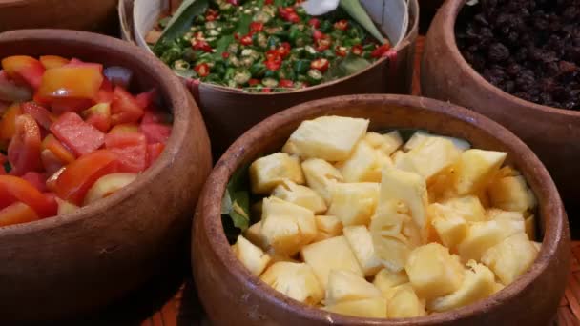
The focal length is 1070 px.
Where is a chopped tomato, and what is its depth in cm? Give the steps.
Position in the image: (84, 174)
Endpoints: (57, 194), (113, 152)
Size in the image = √((113 − 57)² + (194 − 152)²) = 70 px
Actual size ≈ 3.5 cm
Distance from the camera = focal length × actual size ÷ size in the image = 1070 × 3.5 ÷ 70 = 53.5 cm
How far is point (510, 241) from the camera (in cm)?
48.8
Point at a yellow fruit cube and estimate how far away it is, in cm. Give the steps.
Position in the image: (326, 137)
Endpoints: (282, 149), (367, 127)
Size in the image = √((367 − 282)² + (149 − 127)²) = 88 px
Actual size ≈ 4.4 cm
Distance from the camera = focal length × actual size ÷ size in the image = 1070 × 4.4 ÷ 88 = 53.5 cm
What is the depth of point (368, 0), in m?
0.717
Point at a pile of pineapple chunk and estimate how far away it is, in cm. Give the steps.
Position in the image: (387, 222)
Endpoints: (256, 208), (533, 231)
Size in the image = √((533 − 256)² + (231 − 208)²) = 278 px
Actual size ≈ 13.0 cm
Distance from the camera = focal length × actual size ÷ size in the image = 1070 × 13.0 ÷ 278 = 50.0 cm
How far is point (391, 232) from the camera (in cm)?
48.4
